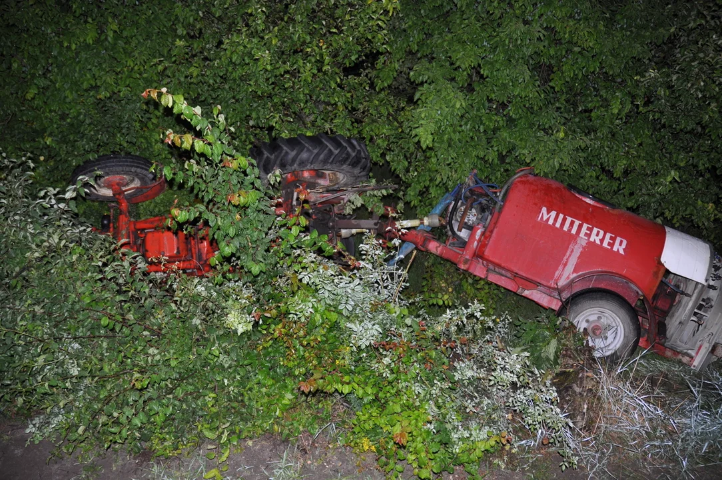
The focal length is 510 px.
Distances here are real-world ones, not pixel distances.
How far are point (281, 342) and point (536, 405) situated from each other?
2168 mm

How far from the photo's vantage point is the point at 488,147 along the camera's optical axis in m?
6.97

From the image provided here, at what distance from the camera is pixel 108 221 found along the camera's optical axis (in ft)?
20.4

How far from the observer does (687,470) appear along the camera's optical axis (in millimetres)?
4492

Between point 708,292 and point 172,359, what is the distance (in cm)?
591

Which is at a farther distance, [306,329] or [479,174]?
[479,174]

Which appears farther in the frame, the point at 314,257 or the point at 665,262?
the point at 665,262

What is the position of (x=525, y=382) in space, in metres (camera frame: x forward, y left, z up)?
(4.23, -1.35, -1.17)

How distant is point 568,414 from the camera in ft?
15.0

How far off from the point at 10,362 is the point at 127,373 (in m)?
1.03

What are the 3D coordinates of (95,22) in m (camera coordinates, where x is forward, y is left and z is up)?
(6.36, 3.29, 2.69)

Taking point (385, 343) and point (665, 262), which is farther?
point (665, 262)

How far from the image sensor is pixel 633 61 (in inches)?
273

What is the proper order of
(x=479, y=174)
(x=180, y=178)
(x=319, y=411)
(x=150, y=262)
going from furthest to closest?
(x=479, y=174) > (x=150, y=262) > (x=319, y=411) > (x=180, y=178)

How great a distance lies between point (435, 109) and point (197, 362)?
13.6 feet

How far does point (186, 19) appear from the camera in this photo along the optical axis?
652 cm

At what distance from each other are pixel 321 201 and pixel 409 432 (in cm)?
312

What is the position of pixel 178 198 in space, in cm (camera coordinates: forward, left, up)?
(677, 241, 55)

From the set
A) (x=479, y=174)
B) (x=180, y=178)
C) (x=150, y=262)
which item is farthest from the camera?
(x=479, y=174)

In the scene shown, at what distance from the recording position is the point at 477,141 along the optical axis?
6754 mm

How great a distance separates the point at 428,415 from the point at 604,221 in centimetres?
356

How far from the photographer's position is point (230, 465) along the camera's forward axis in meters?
3.97

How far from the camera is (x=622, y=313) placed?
5930 millimetres
